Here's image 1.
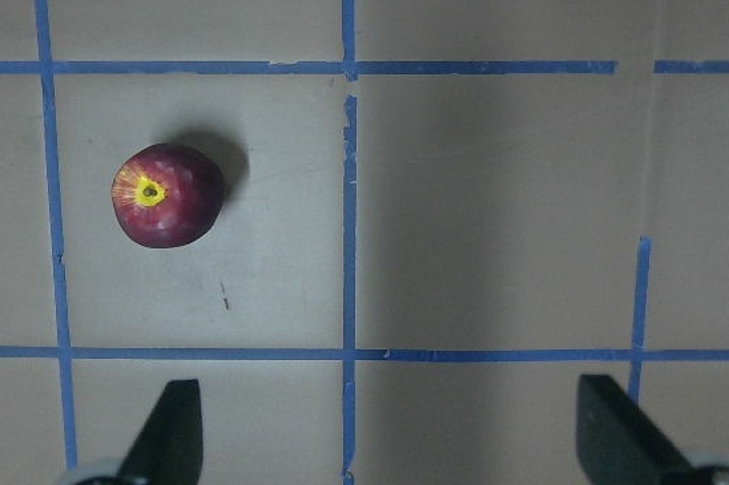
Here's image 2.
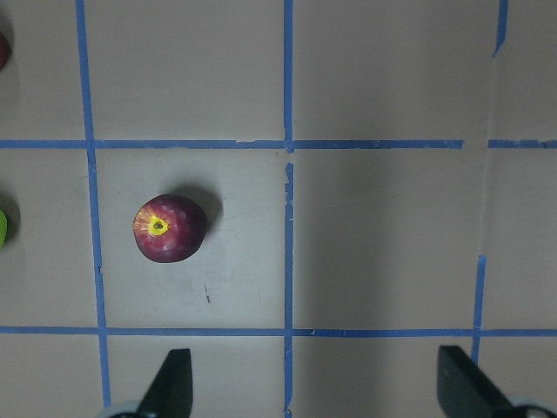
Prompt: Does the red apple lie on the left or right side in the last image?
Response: left

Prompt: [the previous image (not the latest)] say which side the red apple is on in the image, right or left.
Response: left

